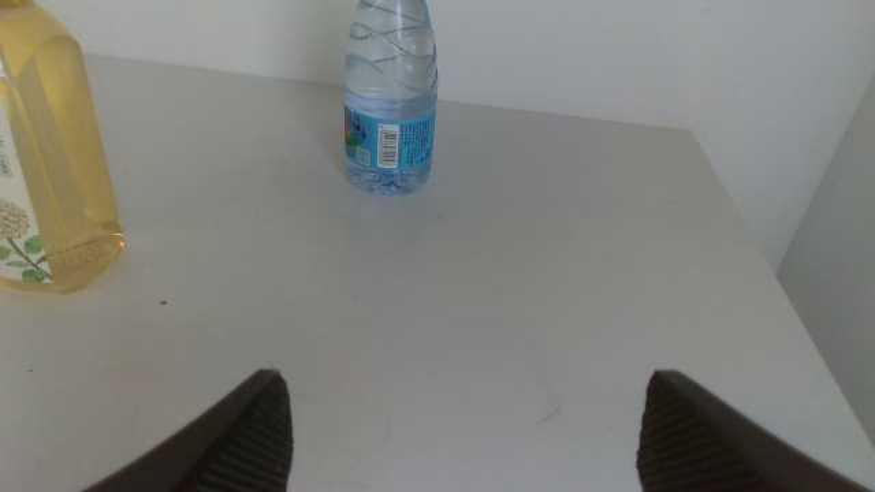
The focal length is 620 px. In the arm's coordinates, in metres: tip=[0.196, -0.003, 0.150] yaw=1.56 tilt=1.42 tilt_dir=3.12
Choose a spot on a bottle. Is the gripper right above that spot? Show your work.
Bottle: at (390, 100)
Going straight down, the gripper lands: below the image
Error right in the image ≈ -0.035 m
Error up in the image ≈ 0.310 m
Image right, in the arm's axes = (cos(yaw), sin(yaw)) = (cos(1.56), sin(1.56)) = (0.011, 1.000)
Image up, in the arm's axes = (-sin(yaw), cos(yaw)) = (-1.000, 0.011)
Move = error right × image right + error up × image up = -0.035 × (0.011, 1.000) + 0.310 × (-1.000, 0.011) = (-0.310, -0.032) m
New position = tip + move = (0.196, -0.003) + (-0.310, -0.032) = (-0.114, -0.035) m
Distance to move = √((-0.310)² + (-0.032)²) = 0.312 m
Lined up (within 0.02 m)? 0.312 ≥ 0.02, so no
